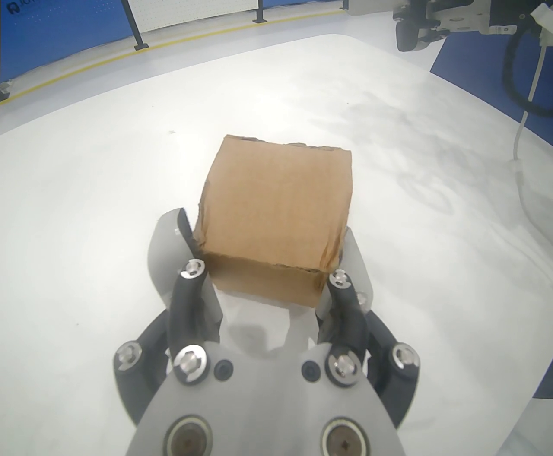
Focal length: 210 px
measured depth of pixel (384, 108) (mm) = 297
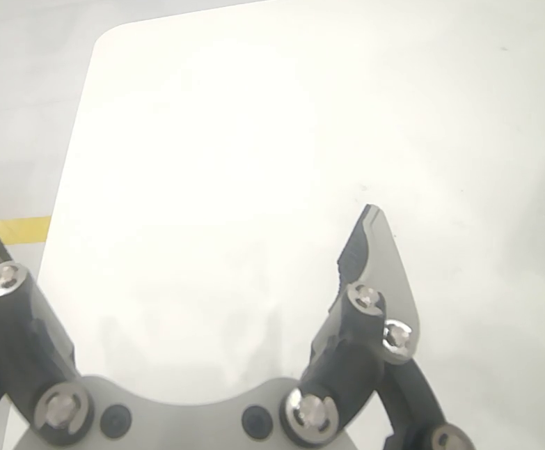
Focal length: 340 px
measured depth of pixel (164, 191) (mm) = 317
